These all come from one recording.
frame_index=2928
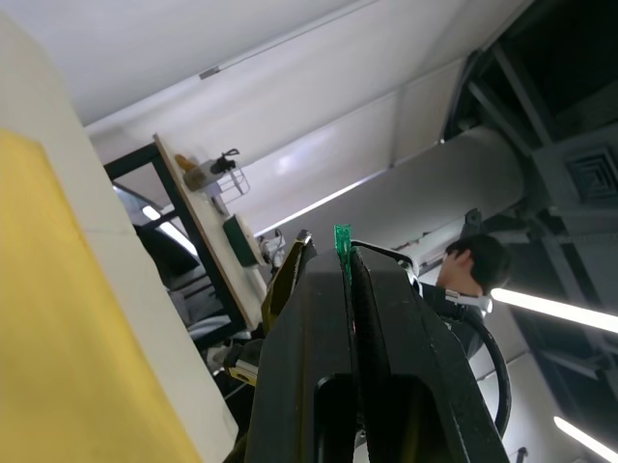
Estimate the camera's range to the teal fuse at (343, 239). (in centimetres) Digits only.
9.9
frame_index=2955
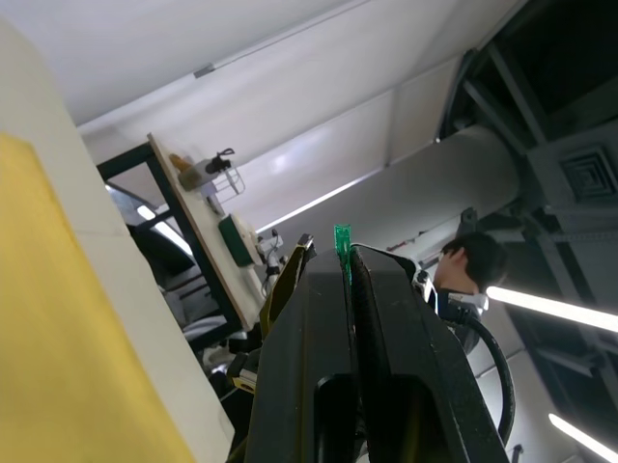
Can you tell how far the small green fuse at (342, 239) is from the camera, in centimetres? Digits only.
9.9
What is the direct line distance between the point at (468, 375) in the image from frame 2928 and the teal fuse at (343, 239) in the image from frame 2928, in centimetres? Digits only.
4.6
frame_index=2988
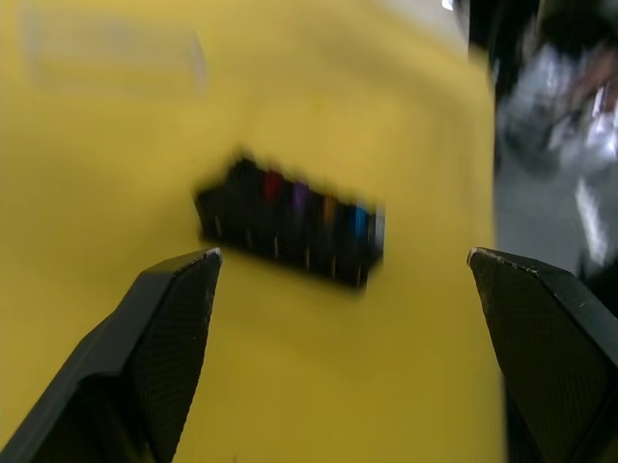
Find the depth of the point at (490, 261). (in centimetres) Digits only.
9.4
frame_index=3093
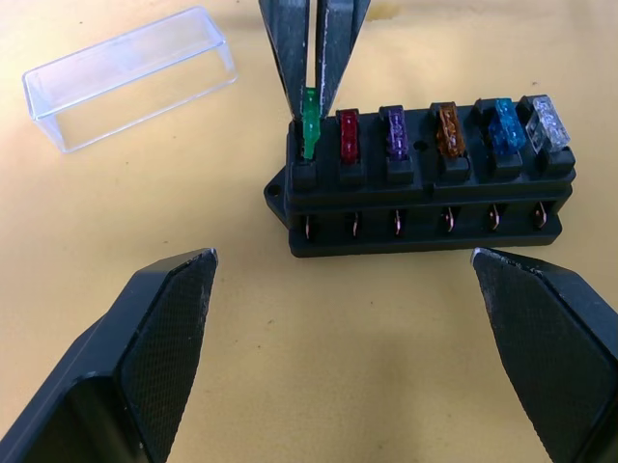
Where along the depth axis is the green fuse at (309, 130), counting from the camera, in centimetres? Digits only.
12.0
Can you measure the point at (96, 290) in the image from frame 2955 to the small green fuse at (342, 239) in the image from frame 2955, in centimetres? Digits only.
46.9
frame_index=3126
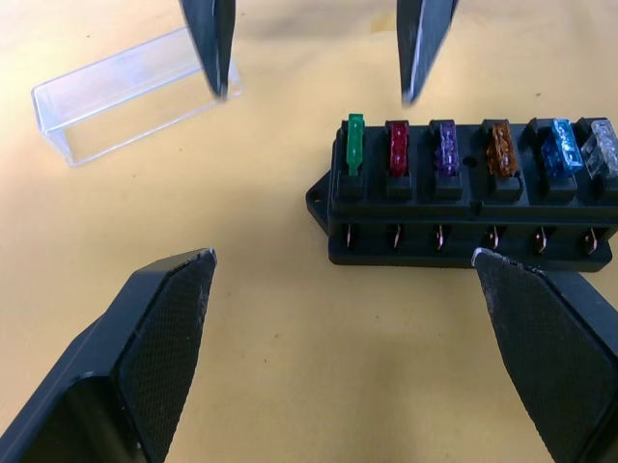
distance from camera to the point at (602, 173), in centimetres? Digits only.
11.1
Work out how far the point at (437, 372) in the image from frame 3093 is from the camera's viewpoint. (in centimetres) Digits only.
11.4
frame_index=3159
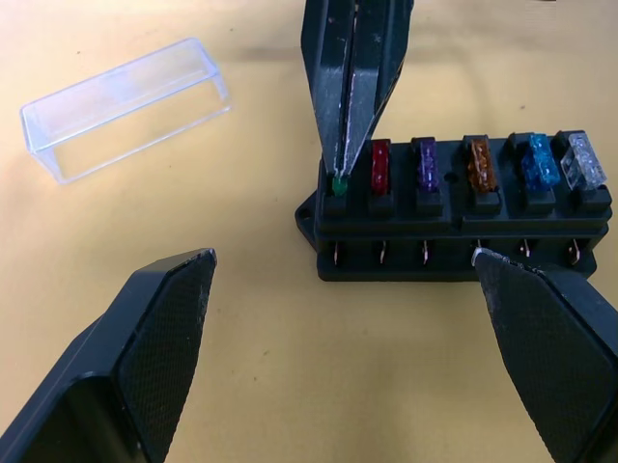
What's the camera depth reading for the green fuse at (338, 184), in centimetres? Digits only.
12.0
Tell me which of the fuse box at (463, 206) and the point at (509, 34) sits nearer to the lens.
fuse box at (463, 206)
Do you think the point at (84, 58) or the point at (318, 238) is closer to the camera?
point at (318, 238)
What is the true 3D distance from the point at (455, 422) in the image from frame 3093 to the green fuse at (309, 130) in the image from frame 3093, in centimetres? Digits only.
9.7
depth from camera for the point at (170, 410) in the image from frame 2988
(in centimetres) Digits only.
6.9
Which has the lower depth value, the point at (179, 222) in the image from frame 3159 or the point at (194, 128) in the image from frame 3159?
point at (179, 222) in the image from frame 3159
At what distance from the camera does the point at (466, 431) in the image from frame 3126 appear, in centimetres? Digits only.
10.7
